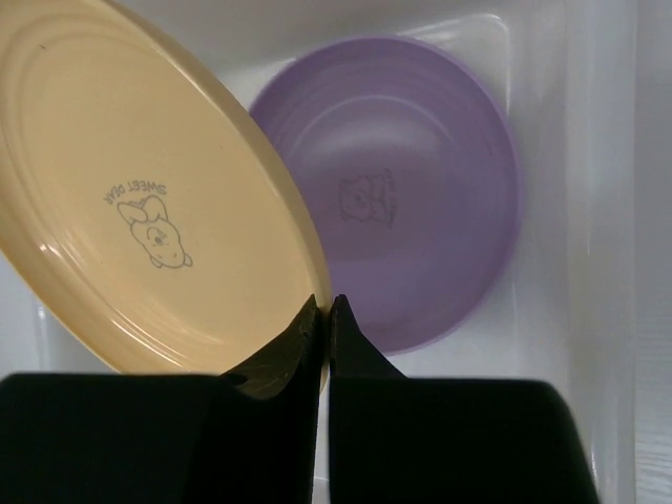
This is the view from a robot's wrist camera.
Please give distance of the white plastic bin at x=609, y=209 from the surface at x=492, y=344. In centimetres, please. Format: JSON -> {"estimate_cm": 10.5}
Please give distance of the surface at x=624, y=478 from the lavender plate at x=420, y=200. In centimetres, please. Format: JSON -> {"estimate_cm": 20.5}
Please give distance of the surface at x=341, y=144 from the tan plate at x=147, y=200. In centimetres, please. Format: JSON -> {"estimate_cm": 15.5}
